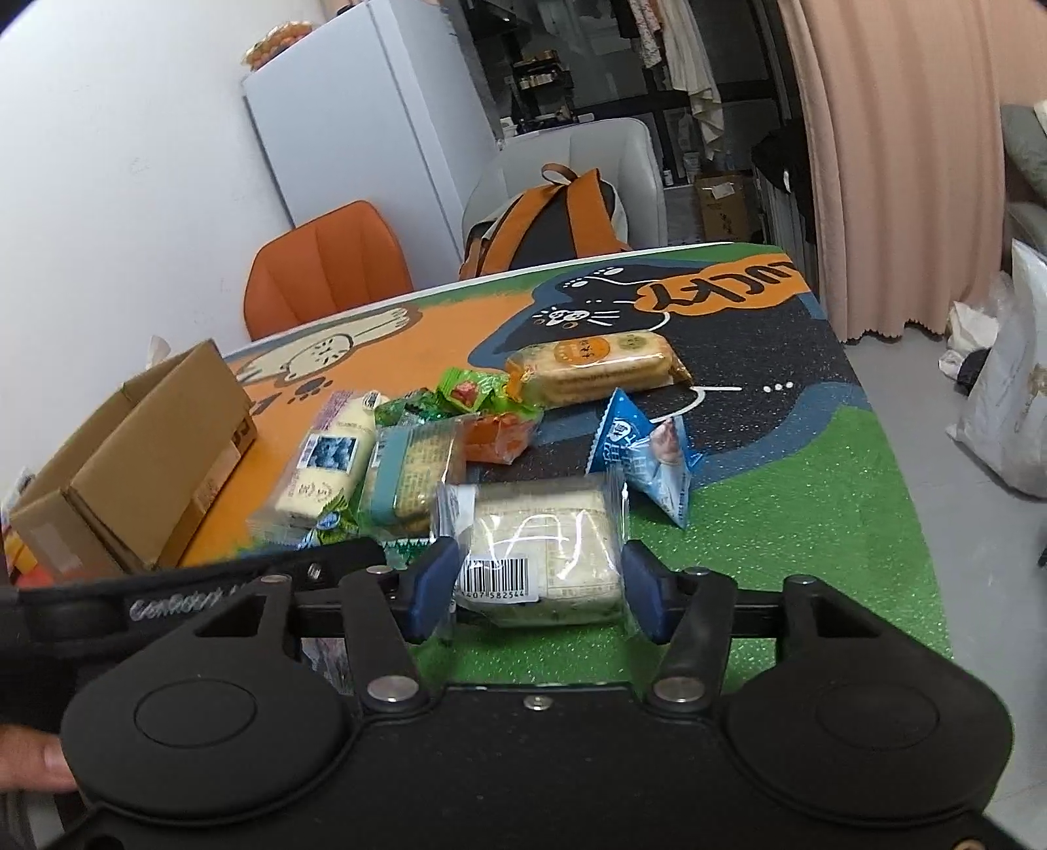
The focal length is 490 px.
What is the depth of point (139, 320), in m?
0.827
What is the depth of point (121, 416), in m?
0.359
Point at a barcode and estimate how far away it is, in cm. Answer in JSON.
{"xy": [497, 580], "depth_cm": 13.5}
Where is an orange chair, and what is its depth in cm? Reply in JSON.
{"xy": [326, 268], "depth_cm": 117.2}
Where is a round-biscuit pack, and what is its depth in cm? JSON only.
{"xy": [589, 365], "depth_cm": 26.6}
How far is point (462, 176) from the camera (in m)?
1.152
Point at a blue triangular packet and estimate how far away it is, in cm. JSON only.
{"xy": [642, 450], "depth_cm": 19.1}
